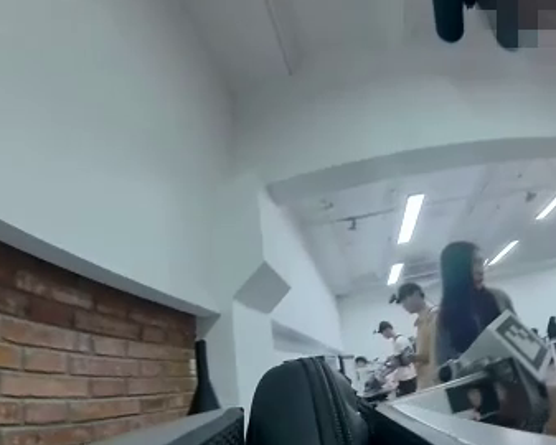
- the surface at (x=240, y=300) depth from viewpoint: 1.07 metres
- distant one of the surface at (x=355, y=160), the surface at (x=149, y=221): The surface at (x=355, y=160)
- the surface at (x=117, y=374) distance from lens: 0.58 metres
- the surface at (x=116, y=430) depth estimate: 0.48 metres
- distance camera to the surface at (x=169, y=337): 0.83 metres
